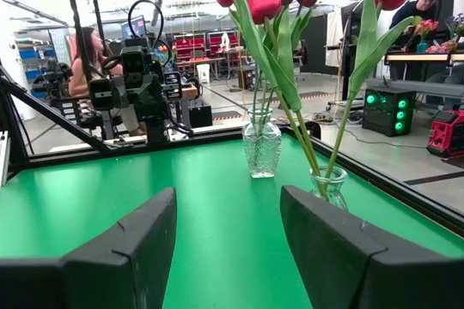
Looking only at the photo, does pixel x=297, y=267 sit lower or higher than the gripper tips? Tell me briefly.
Pixel x=297, y=267 is lower in the photo.

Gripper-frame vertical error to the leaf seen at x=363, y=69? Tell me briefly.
Go 4 centimeters up.

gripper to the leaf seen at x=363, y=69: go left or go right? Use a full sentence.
To center on the leaf seen at x=363, y=69, the arm must translate right.

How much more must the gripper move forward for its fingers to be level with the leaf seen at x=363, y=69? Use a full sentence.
Along the tool axis, the leaf seen at x=363, y=69 sits beyond the tool tip by 21 centimeters.

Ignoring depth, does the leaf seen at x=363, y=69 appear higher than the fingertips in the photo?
Yes.

